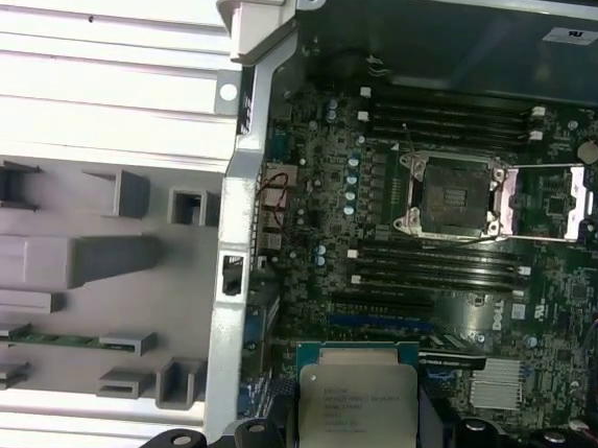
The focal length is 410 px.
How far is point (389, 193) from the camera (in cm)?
36.3
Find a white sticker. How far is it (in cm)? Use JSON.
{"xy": [565, 36], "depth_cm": 25.3}
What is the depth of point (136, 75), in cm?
36.9
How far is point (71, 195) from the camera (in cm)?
36.4
